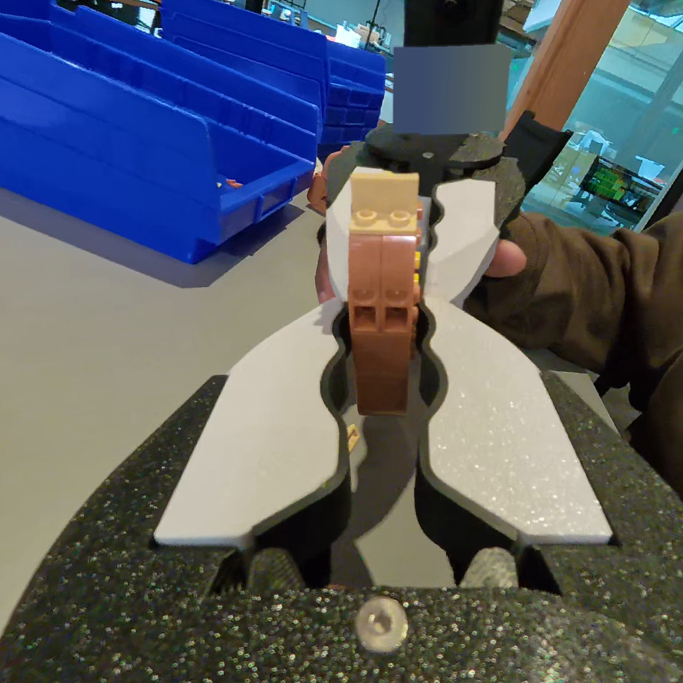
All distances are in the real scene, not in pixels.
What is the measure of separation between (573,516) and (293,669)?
44 millimetres

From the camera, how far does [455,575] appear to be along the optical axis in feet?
0.572

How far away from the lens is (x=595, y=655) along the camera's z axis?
0.147 feet

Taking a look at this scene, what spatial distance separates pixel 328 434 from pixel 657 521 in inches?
2.15

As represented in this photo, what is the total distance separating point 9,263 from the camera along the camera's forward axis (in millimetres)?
266

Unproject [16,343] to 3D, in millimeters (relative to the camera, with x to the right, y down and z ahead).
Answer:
(-151, 1, 222)

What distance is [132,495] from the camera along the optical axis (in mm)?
73

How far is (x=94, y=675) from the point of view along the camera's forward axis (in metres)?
0.050

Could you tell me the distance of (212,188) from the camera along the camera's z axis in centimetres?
27.4

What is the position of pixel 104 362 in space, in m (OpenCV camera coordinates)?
(-0.114, 0.010, 0.226)

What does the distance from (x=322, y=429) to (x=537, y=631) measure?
0.150 ft

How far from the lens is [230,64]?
0.629 meters

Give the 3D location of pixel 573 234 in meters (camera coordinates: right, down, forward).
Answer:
(0.200, -0.091, 0.342)

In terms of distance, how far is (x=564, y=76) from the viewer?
1.387 metres

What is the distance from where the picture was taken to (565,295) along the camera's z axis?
327mm
